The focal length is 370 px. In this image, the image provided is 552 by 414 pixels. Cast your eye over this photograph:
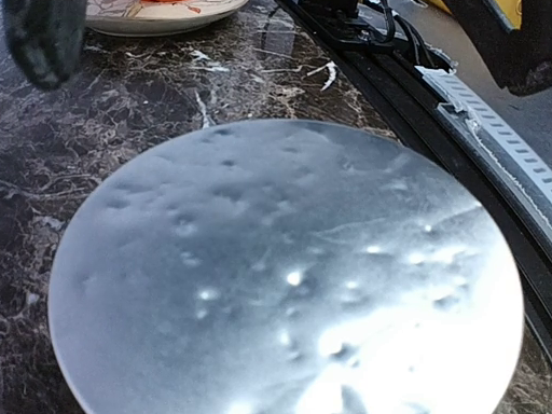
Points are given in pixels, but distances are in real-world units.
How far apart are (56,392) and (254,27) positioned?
0.329 m

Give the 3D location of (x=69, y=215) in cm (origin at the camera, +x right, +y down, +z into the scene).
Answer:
(-8.9, 0.4, 14.3)

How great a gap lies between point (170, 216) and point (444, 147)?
211 mm

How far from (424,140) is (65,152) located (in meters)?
0.214

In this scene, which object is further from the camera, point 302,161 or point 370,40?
point 370,40

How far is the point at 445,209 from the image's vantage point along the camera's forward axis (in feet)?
0.218

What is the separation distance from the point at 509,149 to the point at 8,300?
0.311 metres

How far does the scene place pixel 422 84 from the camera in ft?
0.949

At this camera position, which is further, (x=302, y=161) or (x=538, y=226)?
(x=538, y=226)

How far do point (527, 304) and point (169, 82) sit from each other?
0.245 metres

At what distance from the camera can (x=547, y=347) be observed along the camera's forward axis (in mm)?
129

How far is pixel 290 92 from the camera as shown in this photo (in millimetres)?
241

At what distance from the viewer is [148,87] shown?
0.222 metres

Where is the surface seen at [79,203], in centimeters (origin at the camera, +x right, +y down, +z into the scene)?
(-8.7, -0.1, 14.8)

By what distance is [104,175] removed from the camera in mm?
163

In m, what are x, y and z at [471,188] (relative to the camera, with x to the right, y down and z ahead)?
(0.116, -0.010, 0.199)

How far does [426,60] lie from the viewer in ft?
1.105

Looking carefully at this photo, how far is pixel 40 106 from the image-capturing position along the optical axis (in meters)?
0.194

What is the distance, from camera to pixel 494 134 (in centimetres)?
24.7

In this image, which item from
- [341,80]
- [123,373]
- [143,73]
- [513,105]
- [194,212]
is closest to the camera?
[123,373]

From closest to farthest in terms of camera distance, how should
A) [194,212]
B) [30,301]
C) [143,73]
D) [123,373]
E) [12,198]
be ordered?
1. [123,373]
2. [194,212]
3. [30,301]
4. [12,198]
5. [143,73]

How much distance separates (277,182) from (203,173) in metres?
0.015

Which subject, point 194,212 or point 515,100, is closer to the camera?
point 194,212
